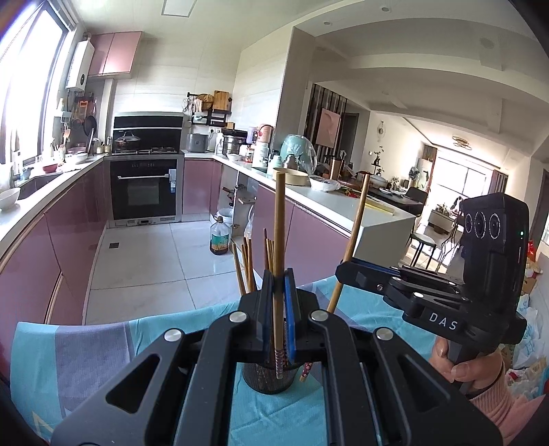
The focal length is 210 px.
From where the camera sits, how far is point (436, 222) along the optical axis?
3.73 metres

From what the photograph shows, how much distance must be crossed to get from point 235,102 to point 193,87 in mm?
625

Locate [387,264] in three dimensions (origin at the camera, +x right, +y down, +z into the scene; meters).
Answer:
(0.632, 0.245, 1.071)

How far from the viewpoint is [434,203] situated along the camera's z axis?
14.407 ft

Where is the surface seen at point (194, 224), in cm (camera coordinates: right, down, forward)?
(-94.9, 4.0, 232.0)

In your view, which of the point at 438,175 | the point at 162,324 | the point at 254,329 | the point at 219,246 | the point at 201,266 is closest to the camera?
the point at 254,329

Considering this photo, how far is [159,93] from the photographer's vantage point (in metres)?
2.00

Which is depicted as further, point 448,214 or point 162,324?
point 448,214

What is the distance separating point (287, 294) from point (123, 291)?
1601mm

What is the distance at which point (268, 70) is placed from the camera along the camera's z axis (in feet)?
5.75

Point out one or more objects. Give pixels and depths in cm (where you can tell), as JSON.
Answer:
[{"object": "upright wooden chopstick", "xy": [279, 223], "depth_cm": 12.4}, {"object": "slanted chopstick", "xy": [356, 223]}, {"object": "black mesh holder", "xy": [271, 379]}]

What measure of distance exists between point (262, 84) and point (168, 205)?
167.1cm

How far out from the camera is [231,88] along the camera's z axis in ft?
8.14

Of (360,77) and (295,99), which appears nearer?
(295,99)

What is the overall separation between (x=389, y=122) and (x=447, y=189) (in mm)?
2390

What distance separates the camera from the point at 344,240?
84.4 cm

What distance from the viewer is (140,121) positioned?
1937 millimetres

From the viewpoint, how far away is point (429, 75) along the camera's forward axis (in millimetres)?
1399
